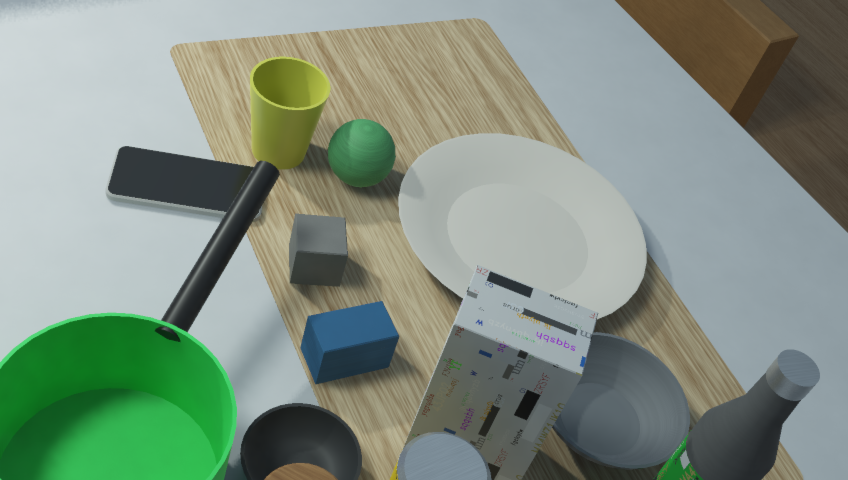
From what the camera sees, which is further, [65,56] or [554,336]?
[65,56]

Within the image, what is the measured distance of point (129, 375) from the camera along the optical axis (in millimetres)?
826

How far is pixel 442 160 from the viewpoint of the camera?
3.543ft

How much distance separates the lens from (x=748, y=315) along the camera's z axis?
1.060 metres

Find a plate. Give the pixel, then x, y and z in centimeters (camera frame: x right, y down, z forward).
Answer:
(522, 220), at (10.0, -2.0, 106.9)

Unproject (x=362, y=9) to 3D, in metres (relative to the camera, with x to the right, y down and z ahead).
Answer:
(-0.073, -0.273, 1.254)

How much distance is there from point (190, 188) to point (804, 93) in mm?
2314

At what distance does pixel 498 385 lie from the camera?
2.503 feet

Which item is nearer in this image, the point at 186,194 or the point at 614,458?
the point at 614,458

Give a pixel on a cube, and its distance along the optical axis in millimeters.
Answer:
(317, 250), 924 millimeters

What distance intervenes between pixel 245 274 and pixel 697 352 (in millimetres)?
432

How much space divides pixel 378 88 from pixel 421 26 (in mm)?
137

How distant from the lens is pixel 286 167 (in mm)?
1044

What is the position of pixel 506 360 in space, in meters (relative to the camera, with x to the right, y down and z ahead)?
(0.058, 0.084, 0.742)

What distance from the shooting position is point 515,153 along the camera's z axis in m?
1.115

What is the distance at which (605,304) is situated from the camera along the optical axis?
995 mm

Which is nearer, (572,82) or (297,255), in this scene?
(297,255)

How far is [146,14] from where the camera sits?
3.795 feet

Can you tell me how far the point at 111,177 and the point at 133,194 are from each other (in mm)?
29
